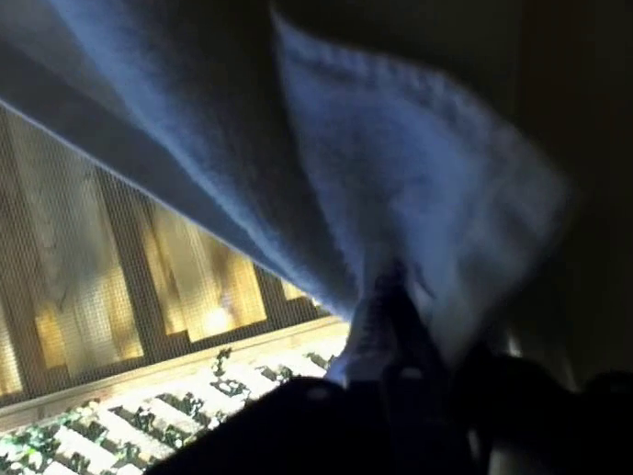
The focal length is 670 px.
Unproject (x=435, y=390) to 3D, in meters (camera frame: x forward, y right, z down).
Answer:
(0.119, 0.021, 0.027)

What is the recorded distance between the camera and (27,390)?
1507 mm

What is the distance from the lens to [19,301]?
59.14 inches

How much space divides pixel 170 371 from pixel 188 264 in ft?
0.82

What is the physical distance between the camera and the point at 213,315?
151.6 cm

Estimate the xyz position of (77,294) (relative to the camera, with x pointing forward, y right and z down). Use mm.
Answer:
(1505, -538, 129)

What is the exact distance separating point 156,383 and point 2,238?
47.5 cm

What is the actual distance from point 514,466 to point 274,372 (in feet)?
4.74

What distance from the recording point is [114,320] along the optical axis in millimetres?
1509

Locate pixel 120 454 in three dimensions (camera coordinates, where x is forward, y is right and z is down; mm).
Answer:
(1519, -447, 496)

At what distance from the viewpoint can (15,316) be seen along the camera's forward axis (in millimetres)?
1503

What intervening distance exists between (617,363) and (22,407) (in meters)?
1.58

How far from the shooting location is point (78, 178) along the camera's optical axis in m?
1.50

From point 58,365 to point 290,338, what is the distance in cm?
53.0

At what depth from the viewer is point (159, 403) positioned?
151.9cm

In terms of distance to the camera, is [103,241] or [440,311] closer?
[440,311]

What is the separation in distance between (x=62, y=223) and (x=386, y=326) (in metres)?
1.47

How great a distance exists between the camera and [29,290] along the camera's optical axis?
4.929ft

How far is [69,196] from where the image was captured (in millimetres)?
1499
